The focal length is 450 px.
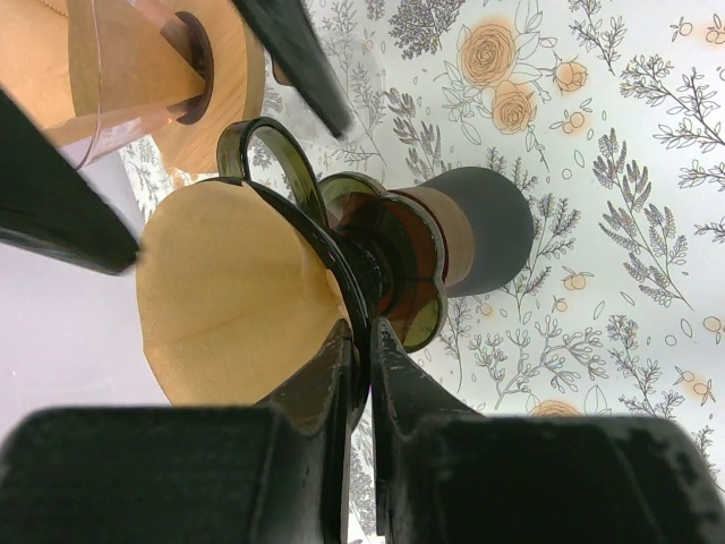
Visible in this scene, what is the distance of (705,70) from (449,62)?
0.150 metres

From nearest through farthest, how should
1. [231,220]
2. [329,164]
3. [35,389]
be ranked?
[231,220]
[329,164]
[35,389]

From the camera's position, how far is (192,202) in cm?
15.0

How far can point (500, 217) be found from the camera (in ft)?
0.898

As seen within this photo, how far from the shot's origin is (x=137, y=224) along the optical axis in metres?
0.635

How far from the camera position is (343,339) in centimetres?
12.5

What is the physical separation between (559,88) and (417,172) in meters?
0.113

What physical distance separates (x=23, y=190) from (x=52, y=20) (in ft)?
0.657

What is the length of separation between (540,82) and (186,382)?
262 millimetres

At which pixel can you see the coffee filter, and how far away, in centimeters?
[231,295], 17.4 centimeters

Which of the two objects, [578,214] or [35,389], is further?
[35,389]

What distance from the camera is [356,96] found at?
0.363m

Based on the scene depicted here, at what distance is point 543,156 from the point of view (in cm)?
28.4

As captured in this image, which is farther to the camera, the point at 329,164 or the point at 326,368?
the point at 329,164

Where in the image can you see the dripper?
(391, 266)

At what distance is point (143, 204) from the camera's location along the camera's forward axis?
0.627 meters

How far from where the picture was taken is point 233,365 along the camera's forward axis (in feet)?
0.583

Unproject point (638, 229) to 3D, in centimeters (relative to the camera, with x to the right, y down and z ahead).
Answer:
(15.8, -2.6, 25.9)

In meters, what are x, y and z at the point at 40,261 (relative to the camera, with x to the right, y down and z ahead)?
(-0.407, -0.015, 0.543)
